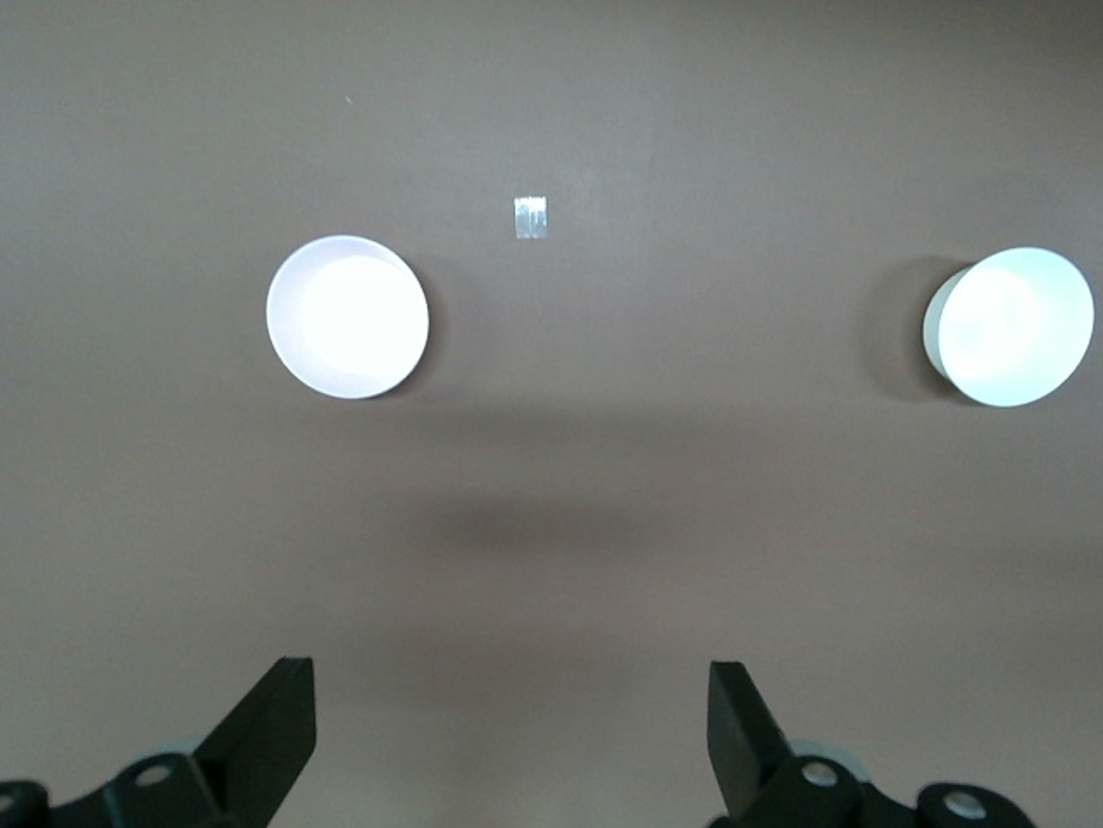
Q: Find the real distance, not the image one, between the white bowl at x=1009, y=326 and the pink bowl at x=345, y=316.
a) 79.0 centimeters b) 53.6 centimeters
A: b
